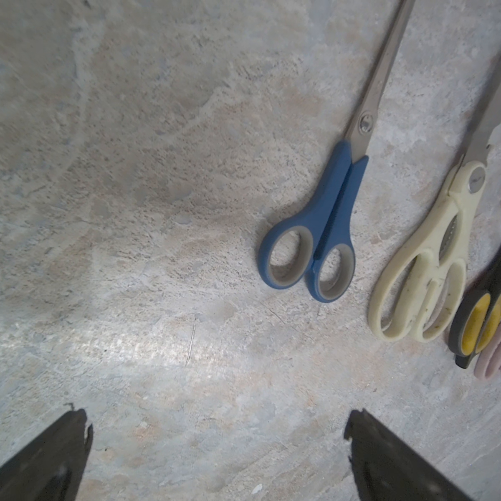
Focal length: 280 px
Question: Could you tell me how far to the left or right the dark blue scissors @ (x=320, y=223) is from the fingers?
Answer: For the dark blue scissors @ (x=320, y=223): 53 mm to the right.

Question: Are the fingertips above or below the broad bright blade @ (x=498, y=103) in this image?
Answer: In the image, the fingertips are below the broad bright blade @ (x=498, y=103).

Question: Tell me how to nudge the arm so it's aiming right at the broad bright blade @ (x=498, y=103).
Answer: 172 mm to the right and 92 mm up to line up with the broad bright blade @ (x=498, y=103).

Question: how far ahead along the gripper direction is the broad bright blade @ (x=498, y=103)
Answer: 134 mm more.

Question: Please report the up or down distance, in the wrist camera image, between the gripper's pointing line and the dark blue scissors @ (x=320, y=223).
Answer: Offset is 38 mm up.

